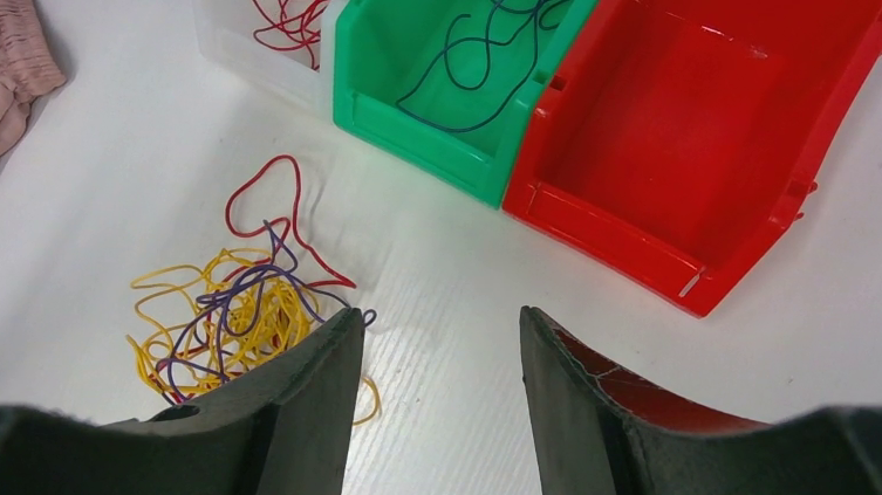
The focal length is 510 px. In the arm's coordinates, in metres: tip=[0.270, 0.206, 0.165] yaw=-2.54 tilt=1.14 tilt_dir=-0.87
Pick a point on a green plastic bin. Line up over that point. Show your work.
Green plastic bin: at (403, 8)
Spot straight below the gripper: (495, 349)
Offset right in the picture ~ -0.045 m
Offset up in the picture ~ 0.198 m
Picture right, in the arm's axes = (cos(yaw), sin(yaw)) = (cos(-2.54), sin(-2.54)) = (-0.824, -0.566)
Picture up, in the arm's axes = (-sin(yaw), cos(yaw)) = (0.566, -0.824)
Move = offset right * picture right + offset up * picture up = -0.045 * (-0.824, -0.566) + 0.198 * (0.566, -0.824) = (0.149, -0.138) m
Target = tip + move = (0.270, 0.206) + (0.149, -0.138) = (0.419, 0.068) m
Distance to move = sqrt(0.149**2 + (-0.138)**2) = 0.203 m
Lined up already (within 0.02 m)? 0.203 >= 0.02, so no
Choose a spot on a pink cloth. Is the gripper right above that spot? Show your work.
Pink cloth: at (6, 73)
Spot straight below the gripper: (495, 349)
Offset right in the picture ~ -0.369 m
Offset up in the picture ~ 0.212 m
Picture right, in the arm's axes = (cos(yaw), sin(yaw)) = (cos(-2.54), sin(-2.54)) = (-0.824, -0.566)
Picture up, in the arm's axes = (-sin(yaw), cos(yaw)) = (0.566, -0.824)
Move = offset right * picture right + offset up * picture up = -0.369 * (-0.824, -0.566) + 0.212 * (0.566, -0.824) = (0.424, 0.034) m
Target = tip + move = (0.270, 0.206) + (0.424, 0.034) = (0.694, 0.240) m
Distance to move = sqrt(0.424**2 + 0.034**2) = 0.425 m
Lined up (within 0.02 m)? 0.425 >= 0.02, so no
